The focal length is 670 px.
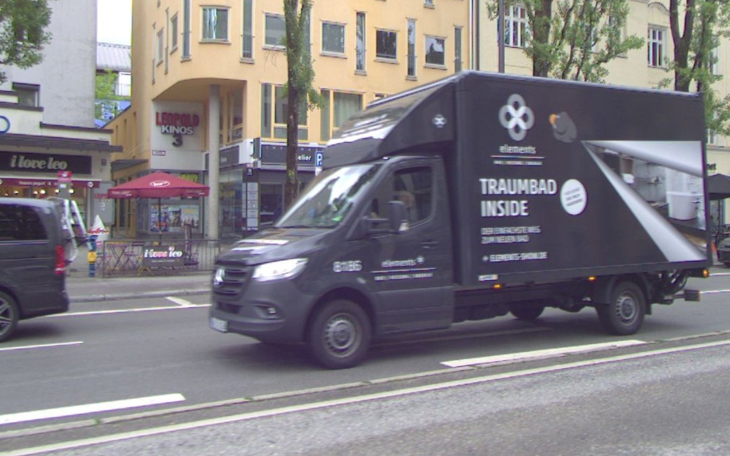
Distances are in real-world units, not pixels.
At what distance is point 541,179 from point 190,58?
61.1 feet

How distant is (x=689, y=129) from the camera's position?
32.3 ft

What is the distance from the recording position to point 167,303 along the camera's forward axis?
11.9 meters

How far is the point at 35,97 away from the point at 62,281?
21.3 m

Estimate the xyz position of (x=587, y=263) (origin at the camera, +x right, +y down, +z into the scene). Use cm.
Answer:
(278, 42, 874)

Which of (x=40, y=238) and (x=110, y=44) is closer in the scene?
(x=40, y=238)

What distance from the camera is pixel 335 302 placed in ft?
22.8

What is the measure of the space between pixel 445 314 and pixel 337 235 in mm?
1566

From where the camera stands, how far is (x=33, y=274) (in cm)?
861

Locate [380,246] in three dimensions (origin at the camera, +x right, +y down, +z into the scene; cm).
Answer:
(16, 19, 739)

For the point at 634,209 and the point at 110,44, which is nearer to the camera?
the point at 634,209

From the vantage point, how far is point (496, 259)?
7.98 metres

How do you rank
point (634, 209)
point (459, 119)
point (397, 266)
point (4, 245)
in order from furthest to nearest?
1. point (634, 209)
2. point (4, 245)
3. point (459, 119)
4. point (397, 266)

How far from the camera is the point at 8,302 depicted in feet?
28.2

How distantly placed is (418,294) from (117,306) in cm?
661

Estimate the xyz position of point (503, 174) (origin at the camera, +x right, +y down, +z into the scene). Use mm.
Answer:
(1627, -611, 8046)

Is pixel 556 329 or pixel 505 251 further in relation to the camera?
pixel 556 329

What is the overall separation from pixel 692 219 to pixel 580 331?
2.46 meters

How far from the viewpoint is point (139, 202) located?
30.1 meters

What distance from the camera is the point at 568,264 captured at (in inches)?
335

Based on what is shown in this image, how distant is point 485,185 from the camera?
800 cm

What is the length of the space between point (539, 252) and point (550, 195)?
0.69 meters

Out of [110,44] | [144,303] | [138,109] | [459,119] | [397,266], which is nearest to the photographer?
[397,266]
